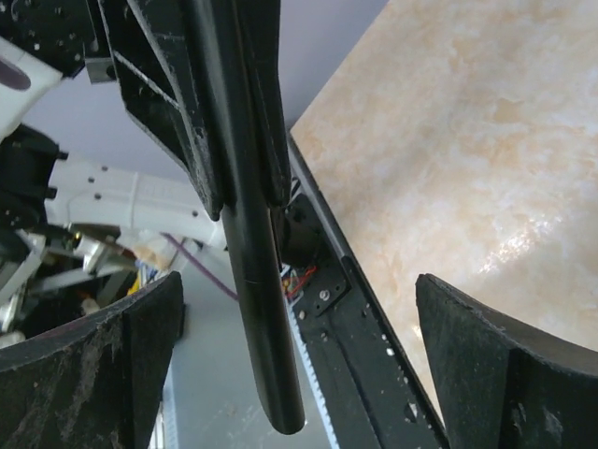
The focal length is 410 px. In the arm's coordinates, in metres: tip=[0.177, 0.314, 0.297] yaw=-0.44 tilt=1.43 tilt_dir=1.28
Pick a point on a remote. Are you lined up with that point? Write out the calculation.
Remote: pixel (257, 281)
Where the gripper would land if lowered vertically: (298, 282)
Offset right in the image ≈ 0.004 m
Offset up in the image ≈ -0.006 m
Image right, in the arm's axes = (cos(yaw), sin(yaw)) = (cos(-0.44), sin(-0.44)) = (0.905, -0.426)
Image up, in the arm's axes = (-sin(yaw), cos(yaw)) = (0.426, 0.905)
Move = offset right × image right + offset up × image up = 0.004 × (0.905, -0.426) + (-0.006) × (0.426, 0.905) = (0.001, -0.007) m
New position = tip + move = (0.177, 0.314) + (0.001, -0.007) = (0.178, 0.307) m
Length of the move = √(0.001² + (-0.007)²) = 0.007 m
Lined up (within 0.02 m)? 0.007 < 0.02, so yes
